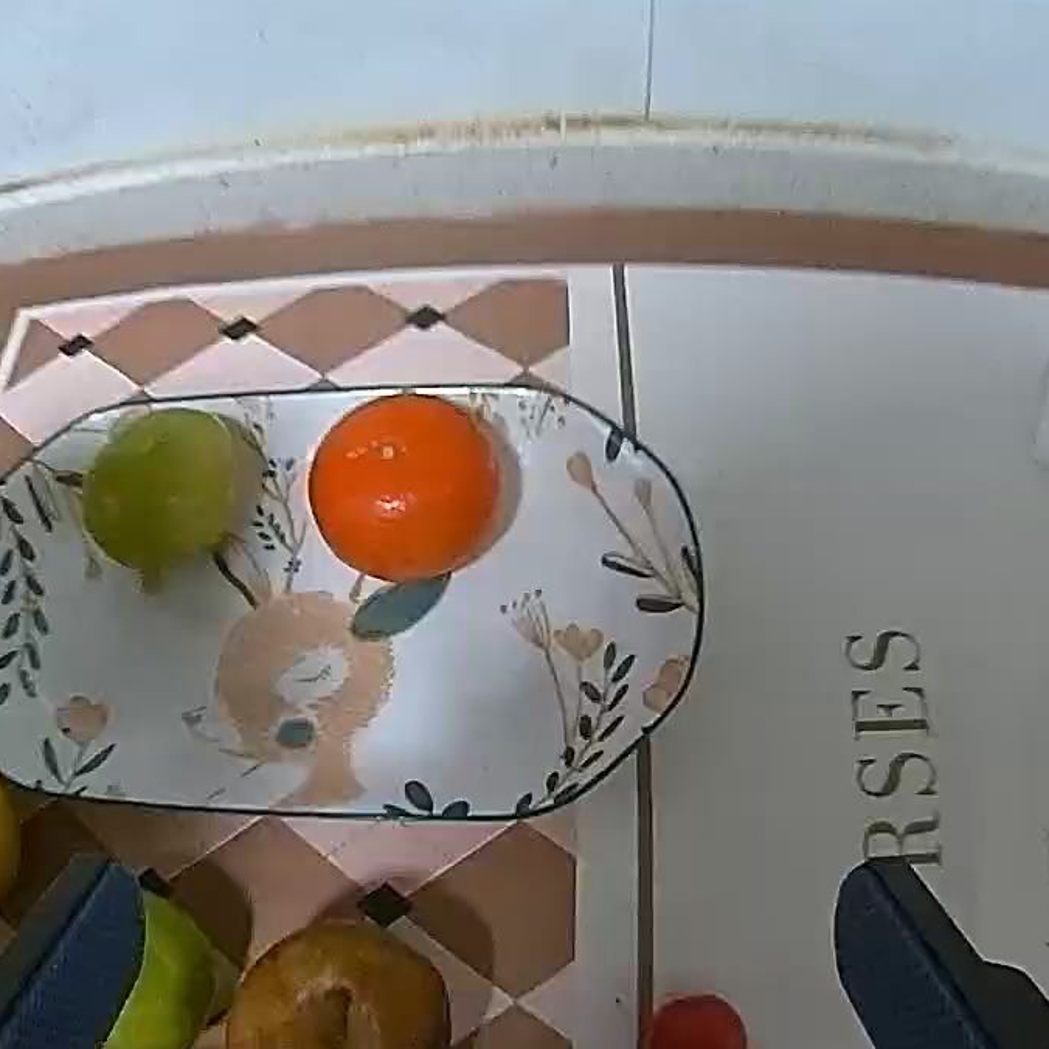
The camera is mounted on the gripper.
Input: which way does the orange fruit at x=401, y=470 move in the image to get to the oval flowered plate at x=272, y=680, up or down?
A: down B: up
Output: A
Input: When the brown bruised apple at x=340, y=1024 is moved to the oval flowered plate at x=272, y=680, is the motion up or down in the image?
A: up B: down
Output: A
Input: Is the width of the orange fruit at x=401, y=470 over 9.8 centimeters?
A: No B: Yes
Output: A
